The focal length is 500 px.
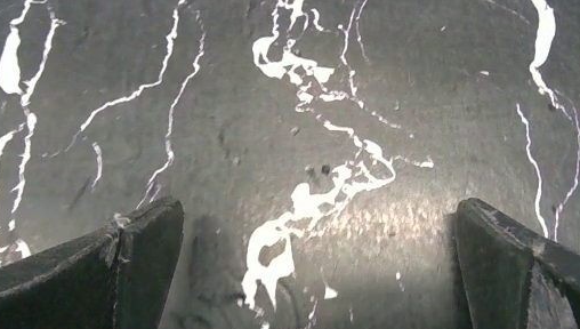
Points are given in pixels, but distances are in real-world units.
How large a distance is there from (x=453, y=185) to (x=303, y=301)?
0.061 meters

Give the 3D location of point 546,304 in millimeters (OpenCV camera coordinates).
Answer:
(45, 24, 82)

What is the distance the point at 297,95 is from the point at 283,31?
1.02 inches

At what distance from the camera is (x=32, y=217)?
181 millimetres

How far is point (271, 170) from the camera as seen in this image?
170 millimetres

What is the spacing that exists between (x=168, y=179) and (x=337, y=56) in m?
0.073

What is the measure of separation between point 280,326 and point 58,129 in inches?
4.19

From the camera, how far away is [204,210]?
171mm

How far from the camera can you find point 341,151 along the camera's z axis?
16.8cm

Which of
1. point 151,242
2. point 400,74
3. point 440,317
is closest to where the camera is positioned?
point 151,242

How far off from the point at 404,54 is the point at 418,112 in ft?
0.073

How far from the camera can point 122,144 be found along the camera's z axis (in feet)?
0.597

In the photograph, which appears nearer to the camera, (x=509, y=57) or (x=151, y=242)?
(x=151, y=242)

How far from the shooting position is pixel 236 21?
0.186m

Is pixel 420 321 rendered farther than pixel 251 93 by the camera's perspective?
No

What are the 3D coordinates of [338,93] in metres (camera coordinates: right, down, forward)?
(0.017, -0.025, 0.173)

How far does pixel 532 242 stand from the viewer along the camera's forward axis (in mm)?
99

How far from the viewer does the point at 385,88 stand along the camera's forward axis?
0.559 ft

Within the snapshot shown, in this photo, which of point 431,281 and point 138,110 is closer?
point 431,281

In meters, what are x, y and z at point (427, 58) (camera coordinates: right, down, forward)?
(0.049, -0.037, 0.170)

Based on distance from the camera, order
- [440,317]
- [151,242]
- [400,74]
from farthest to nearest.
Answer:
[400,74] → [440,317] → [151,242]

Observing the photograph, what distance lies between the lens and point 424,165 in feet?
0.531

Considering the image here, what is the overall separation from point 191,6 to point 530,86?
0.419 ft
